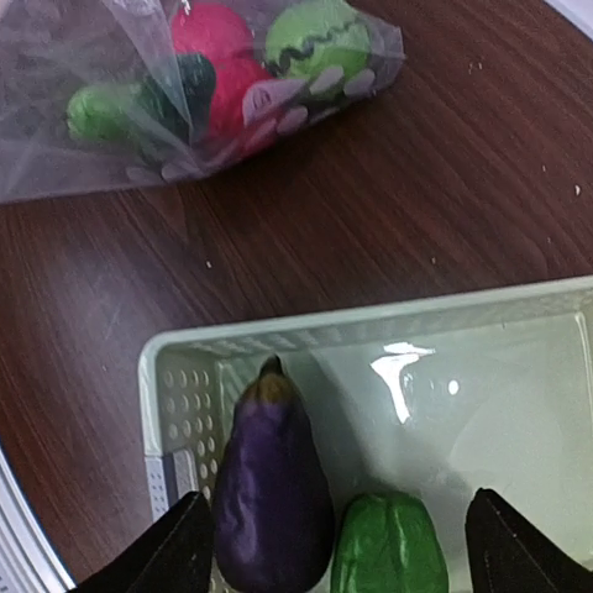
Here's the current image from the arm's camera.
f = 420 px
After a 180-degree roll of the camera about its lens axis, is the dark purple eggplant at [271, 488] pictured to the left or right of the green pepper at [389, 545]?
Answer: right
Suppose the green pepper at [389, 545] stays put and the dark purple eggplant at [271, 488] is blown away from it. Would the dark purple eggplant at [271, 488] drift to the right in the photo?
Answer: no
